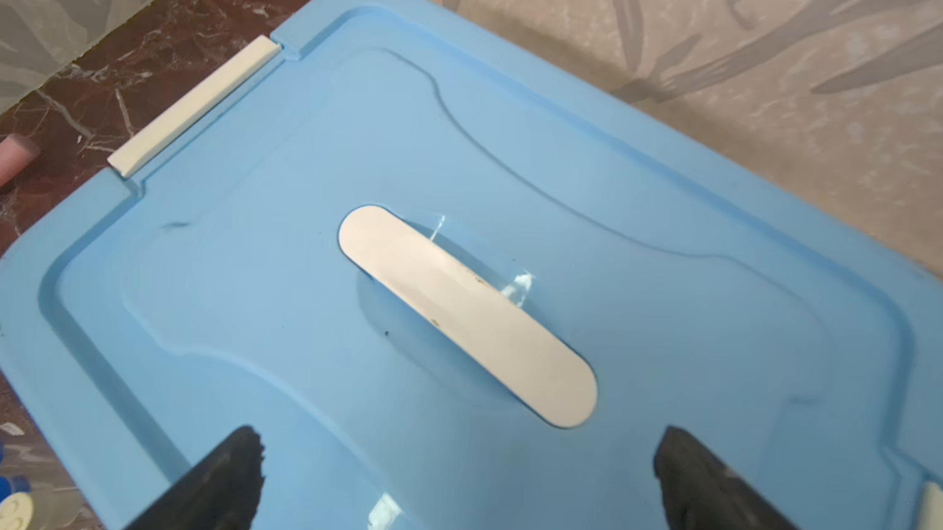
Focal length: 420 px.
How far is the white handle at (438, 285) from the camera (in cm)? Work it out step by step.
Physical size: about 11.6 cm
Edge pixels: (350, 213), (592, 412)
Size in pixels = sqrt((592 - 350)^2 + (412 - 213)^2) = 313 px
Depth = focal length * physical size / size in pixels = 420 * 11.6 / 313 = 15.6 cm
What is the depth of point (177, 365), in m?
0.157
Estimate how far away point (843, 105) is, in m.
0.317
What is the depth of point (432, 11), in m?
0.229
